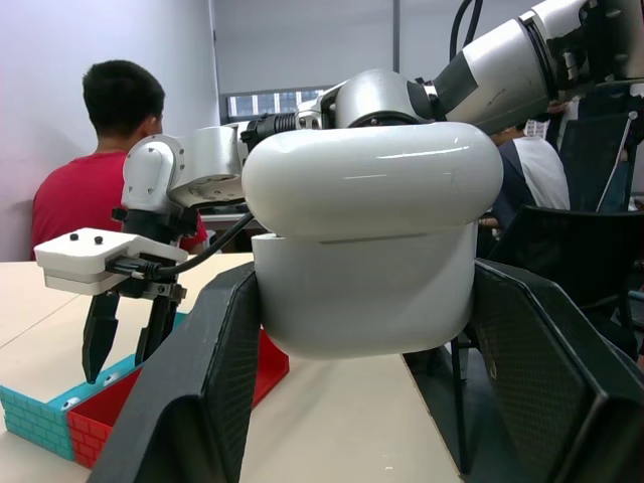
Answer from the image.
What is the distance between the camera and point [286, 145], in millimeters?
76 millimeters
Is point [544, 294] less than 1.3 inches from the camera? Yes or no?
No
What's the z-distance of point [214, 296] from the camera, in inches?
3.1 inches
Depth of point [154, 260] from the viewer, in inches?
10.6 inches
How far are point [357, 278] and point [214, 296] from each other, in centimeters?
3.0 centimeters
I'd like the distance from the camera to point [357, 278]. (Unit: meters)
0.085 meters
